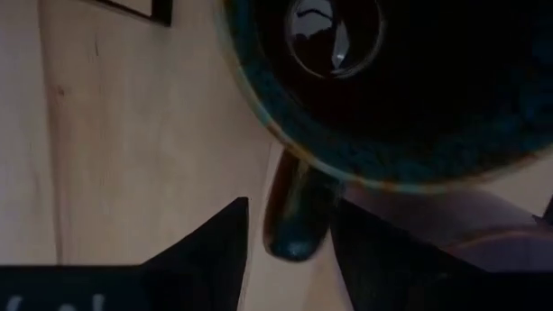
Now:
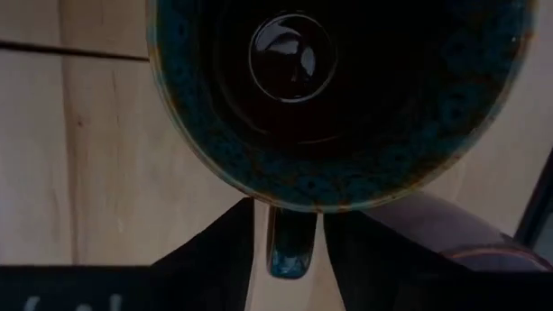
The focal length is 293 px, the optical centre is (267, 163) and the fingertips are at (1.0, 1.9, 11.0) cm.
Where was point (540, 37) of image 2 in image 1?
out of view
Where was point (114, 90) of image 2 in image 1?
[97, 56]
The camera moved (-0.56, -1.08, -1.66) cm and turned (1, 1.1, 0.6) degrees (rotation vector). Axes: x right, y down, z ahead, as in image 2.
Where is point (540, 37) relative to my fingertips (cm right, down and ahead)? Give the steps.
Match in image 1: out of view, so can't triangulate
Depth by eye ≈ 18.4 cm
Right of the camera ≈ 17.4 cm
Down from the camera ≈ -8.0 cm
From the fingertips = (right, down, depth) - fingertips = (17.4, -8.0, 18.4) - (1.0, 1.9, 11.0) = (16.4, -9.9, 7.4) cm
If I closed now, would that point be between the fingertips? no
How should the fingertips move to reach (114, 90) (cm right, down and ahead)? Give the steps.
Match in image 1: (97, 56)
Lens distortion: small
Without the rotation = (97, 56) rotated by (-1, -1.1, -0.6) degrees = (89, 62)
Parallax in y = 62 - 90 = -28 px
Pixels from centre = 62 - 163 = -101 px
Depth = (focal length * move down - pixels from centre * move ahead) / parallax = (293 * (-1.08) - (-101) * (-1.66)) / (-28) = (-316.44 - 167.66) / (-28) = -484.1 / (-28) = 17.3 cm
Right of the camera = (x - centre x) * depth / focal length = (114 - 267) * 17.3 / 293 = -9.0 cm
Down from the camera = (y - centre y) * depth / focal length = (90 - 163) * 17.3 / 293 = -4.3 cm
From the fingertips = (right, down, depth) - fingertips = (-9.0, -4.3, 17.3) - (1.0, 1.9, 11.0) = (-10.0, -6.2, 6.3) cm
If I closed now, would that point be between the fingertips? no
